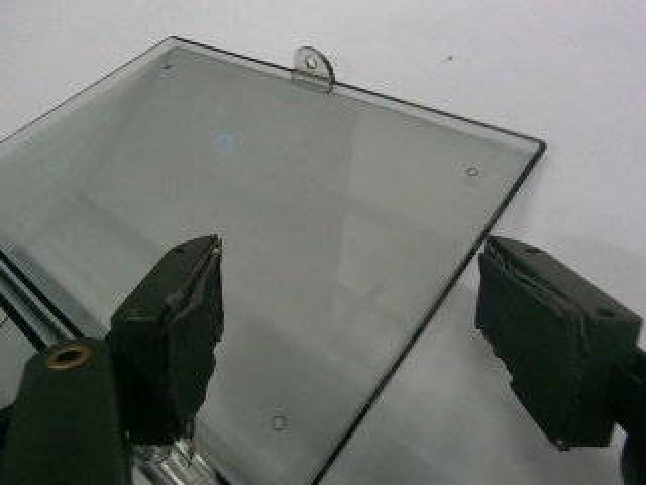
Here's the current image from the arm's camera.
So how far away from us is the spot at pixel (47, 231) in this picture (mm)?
195 mm
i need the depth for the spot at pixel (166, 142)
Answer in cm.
19.3 cm
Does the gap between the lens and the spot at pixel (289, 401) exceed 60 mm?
yep
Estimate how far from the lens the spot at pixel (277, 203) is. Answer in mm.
159 mm
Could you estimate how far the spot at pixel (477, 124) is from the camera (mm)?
146 mm
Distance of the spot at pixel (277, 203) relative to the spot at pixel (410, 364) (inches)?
2.9 in
